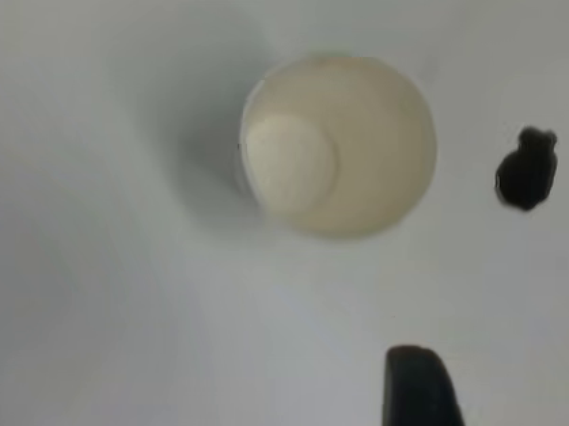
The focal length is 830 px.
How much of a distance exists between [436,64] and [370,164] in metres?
0.092

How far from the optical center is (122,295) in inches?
17.97

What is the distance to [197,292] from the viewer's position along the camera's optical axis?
1.525ft

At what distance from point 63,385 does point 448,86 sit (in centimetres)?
27.9

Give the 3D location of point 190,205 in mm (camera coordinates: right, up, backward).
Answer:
(-52, 4, -464)

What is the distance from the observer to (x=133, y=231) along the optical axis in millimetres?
458

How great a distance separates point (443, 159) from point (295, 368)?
0.151m

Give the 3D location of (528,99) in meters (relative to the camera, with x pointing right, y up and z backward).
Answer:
(0.147, 0.068, -0.506)

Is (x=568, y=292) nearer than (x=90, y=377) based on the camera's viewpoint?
No

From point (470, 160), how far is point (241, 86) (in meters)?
0.144

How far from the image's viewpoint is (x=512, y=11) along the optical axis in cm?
50.6

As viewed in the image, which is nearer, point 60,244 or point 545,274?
point 60,244

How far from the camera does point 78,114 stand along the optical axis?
1.485 feet

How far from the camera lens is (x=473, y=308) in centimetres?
49.8

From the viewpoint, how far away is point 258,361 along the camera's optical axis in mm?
472

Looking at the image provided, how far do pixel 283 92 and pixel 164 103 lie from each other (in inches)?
2.60

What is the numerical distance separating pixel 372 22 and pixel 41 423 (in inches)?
11.51

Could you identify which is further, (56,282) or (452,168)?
(452,168)

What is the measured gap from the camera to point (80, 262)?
1.483 feet

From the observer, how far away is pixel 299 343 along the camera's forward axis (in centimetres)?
47.6

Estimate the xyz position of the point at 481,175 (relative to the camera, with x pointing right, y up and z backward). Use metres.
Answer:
(0.118, 0.022, -0.500)
